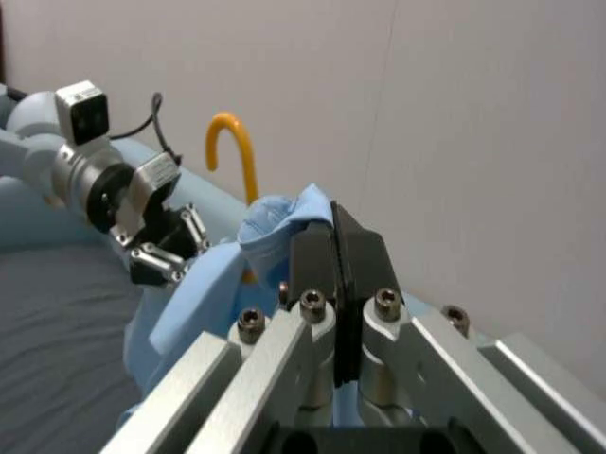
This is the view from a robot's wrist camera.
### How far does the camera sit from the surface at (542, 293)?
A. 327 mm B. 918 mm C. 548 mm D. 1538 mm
C

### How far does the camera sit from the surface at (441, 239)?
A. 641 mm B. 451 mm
A

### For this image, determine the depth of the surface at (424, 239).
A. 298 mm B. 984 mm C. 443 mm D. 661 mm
D

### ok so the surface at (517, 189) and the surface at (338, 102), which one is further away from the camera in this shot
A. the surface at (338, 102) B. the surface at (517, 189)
A

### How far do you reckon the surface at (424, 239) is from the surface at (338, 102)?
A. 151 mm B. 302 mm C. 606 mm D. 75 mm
B

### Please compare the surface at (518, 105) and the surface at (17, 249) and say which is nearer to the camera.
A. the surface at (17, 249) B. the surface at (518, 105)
B

